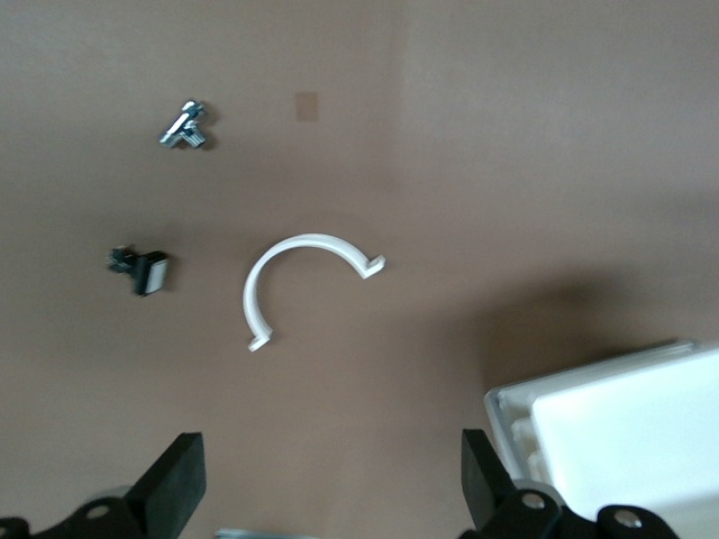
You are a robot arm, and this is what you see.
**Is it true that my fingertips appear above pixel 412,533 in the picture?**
yes

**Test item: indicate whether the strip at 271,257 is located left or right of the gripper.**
left

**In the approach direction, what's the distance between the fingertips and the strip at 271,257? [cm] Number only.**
37

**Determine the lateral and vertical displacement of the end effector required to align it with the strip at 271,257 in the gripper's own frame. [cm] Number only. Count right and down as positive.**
(-10, -5)

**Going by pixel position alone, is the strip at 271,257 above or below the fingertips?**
above

